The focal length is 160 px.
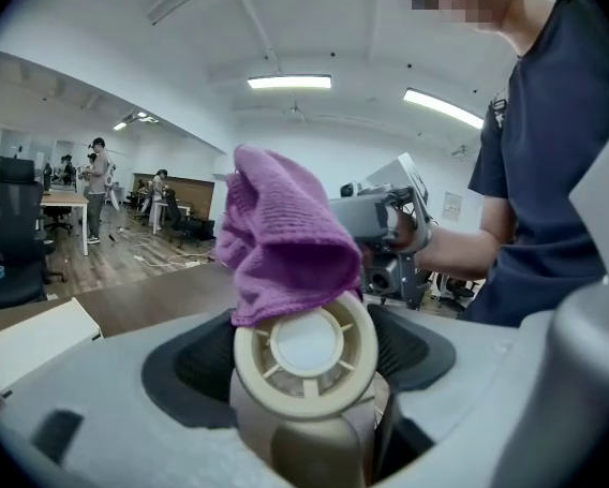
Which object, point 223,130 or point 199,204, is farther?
point 199,204

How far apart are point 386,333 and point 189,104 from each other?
142.97 inches

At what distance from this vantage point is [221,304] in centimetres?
50.6

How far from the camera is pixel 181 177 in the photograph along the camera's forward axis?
3.587 m

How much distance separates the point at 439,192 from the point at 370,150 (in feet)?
5.397

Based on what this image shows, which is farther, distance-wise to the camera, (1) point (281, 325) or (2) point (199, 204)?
(2) point (199, 204)

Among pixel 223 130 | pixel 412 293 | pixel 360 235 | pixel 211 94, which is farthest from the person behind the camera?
pixel 223 130

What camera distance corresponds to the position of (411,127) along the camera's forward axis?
7.566ft

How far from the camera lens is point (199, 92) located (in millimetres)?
1907

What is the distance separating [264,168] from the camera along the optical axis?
68mm

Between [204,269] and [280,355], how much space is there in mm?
780

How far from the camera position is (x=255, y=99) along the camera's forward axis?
2556 millimetres

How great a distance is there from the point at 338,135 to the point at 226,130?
2.483 metres

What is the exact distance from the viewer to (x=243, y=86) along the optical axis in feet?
7.091

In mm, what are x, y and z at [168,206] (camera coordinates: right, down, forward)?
(-2705, -702, 2607)

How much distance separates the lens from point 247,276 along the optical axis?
0.075 metres

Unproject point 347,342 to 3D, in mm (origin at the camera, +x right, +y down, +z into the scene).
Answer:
(23, 53, 80)

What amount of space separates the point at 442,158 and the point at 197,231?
17.886 ft

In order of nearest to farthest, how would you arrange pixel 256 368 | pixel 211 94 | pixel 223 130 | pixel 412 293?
pixel 256 368 < pixel 412 293 < pixel 211 94 < pixel 223 130

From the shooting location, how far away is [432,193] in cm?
266.3

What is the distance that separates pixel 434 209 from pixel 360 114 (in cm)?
237.0

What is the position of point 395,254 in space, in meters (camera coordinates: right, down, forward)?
(0.089, 0.012, 0.148)

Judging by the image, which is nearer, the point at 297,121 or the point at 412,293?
the point at 412,293
